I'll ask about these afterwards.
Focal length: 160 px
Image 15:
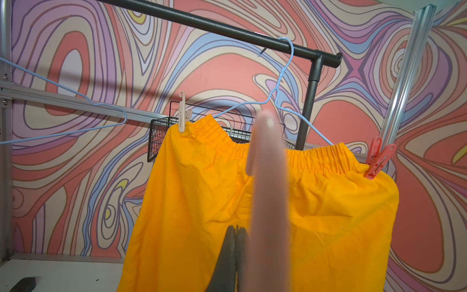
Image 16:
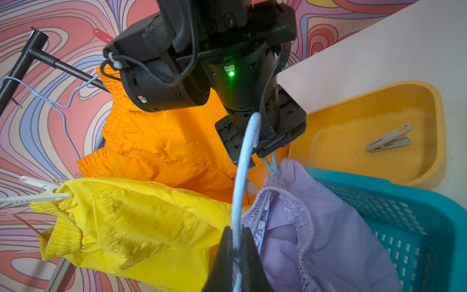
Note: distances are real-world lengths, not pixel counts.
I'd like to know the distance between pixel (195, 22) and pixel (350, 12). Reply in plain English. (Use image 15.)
Roughly 61.0 centimeters in a straight line.

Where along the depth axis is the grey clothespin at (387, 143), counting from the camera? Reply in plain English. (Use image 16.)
Close to 28.7 centimeters.

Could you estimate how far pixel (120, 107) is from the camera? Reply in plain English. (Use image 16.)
The depth is 32.4 centimeters.

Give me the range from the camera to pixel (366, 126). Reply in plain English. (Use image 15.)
Around 61.9 centimeters.

